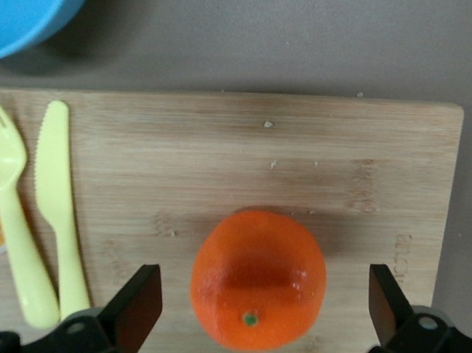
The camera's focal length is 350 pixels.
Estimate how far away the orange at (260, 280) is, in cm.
18.4
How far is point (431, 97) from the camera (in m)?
0.217
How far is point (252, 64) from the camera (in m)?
0.210
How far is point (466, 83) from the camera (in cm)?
21.5
